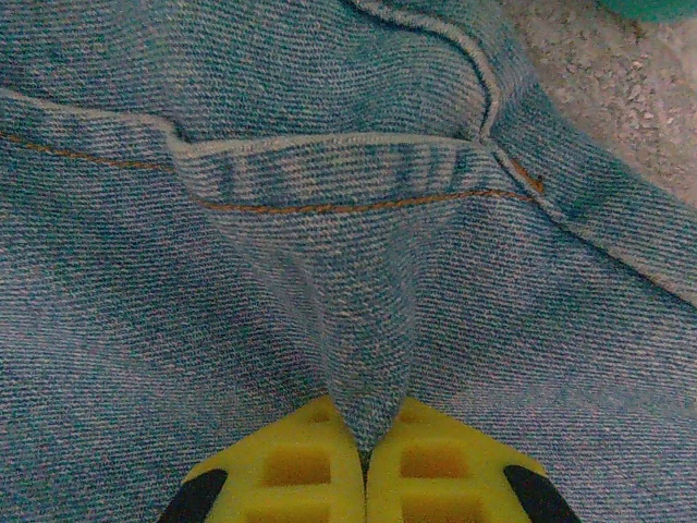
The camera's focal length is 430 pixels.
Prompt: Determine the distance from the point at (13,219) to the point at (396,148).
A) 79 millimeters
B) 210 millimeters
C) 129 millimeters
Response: A) 79 millimeters

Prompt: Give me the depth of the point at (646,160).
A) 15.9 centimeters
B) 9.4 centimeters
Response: B) 9.4 centimeters

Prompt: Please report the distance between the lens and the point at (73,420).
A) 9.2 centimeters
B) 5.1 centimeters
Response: A) 9.2 centimeters

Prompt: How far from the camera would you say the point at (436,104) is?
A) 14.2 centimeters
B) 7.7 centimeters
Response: B) 7.7 centimeters

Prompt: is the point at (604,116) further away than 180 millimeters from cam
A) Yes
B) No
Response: B) No

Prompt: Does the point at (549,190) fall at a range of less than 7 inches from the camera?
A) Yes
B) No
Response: A) Yes

